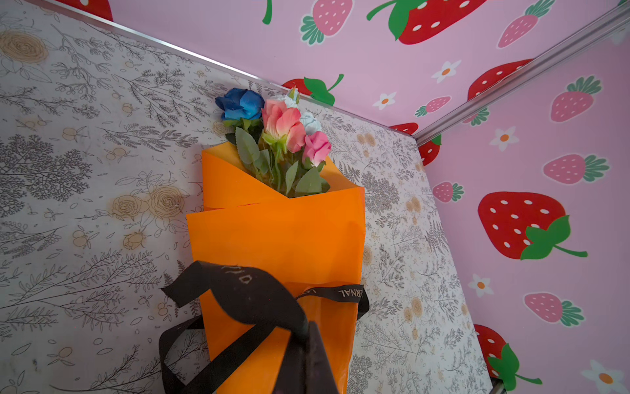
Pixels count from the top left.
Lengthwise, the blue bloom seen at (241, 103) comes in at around 7.7 centimeters.
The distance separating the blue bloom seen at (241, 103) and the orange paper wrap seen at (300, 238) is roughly 21.1 centimeters.
